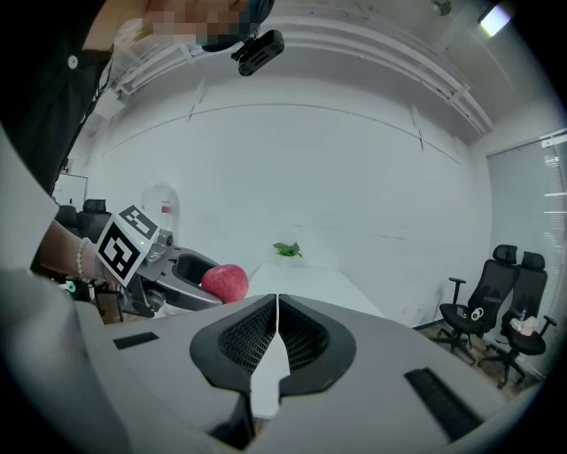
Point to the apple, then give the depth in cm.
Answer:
(225, 282), 18.7 cm

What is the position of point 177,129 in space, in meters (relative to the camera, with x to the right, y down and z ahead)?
(-1.153, -1.074, 1.041)

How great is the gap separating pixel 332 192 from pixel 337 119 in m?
0.67

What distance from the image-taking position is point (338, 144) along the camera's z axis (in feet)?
3.04

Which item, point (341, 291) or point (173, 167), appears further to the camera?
point (173, 167)

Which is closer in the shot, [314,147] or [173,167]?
[314,147]

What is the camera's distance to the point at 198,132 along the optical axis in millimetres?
1019

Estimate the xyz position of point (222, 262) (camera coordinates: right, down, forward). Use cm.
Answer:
(-50.1, 29.4, 104.4)

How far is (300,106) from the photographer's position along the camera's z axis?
93.6 cm

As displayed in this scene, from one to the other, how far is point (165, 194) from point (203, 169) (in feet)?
1.33

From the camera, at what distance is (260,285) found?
654mm

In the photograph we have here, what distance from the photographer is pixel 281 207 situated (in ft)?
3.23

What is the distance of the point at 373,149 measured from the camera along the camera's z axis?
903mm

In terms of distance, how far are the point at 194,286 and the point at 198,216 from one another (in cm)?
108.8

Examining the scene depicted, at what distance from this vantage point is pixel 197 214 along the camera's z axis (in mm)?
1047

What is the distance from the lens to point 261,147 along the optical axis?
0.98 m

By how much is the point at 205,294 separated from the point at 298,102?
145.8 centimetres

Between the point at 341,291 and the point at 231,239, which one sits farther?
the point at 231,239
